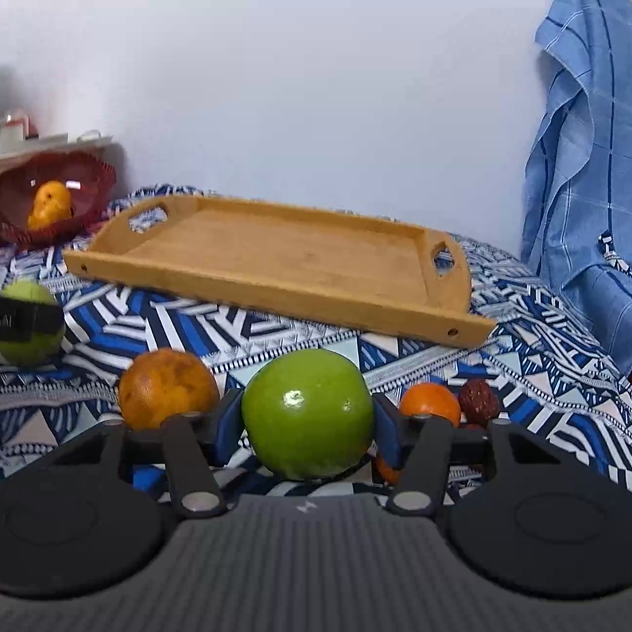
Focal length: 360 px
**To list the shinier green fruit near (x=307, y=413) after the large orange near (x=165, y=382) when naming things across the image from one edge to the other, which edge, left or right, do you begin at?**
Left.

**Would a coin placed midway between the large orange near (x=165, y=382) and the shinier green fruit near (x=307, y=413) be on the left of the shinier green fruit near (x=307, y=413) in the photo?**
Yes.

